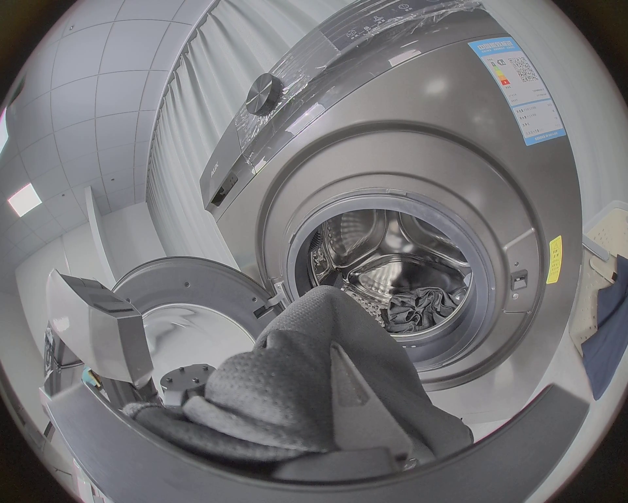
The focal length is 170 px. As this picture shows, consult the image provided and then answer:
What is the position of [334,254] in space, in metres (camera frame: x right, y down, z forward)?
(0.071, 0.013, 0.607)

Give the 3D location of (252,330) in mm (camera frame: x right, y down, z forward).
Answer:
(-121, 155, 301)

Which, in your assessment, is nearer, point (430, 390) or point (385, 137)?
point (385, 137)

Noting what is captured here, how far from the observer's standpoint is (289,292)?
32.2 centimetres

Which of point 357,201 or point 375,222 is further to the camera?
point 375,222

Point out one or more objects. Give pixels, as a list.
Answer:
- tiled ceiling (85, 98)
- lit panel (24, 199)

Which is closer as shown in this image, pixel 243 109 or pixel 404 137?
pixel 404 137

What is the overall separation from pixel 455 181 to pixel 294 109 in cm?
19.1

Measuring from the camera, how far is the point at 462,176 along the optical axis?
0.120 metres

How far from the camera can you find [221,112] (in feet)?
2.693

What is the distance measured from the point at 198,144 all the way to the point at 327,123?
1498 millimetres

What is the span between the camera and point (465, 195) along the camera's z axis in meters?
0.127

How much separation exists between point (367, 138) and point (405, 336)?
14.35 inches

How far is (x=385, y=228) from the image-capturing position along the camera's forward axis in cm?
45.1

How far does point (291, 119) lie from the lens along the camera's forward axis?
173mm

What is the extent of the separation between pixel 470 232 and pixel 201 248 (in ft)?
6.820

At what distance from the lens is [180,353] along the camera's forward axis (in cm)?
23.4

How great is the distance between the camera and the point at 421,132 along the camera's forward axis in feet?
0.400
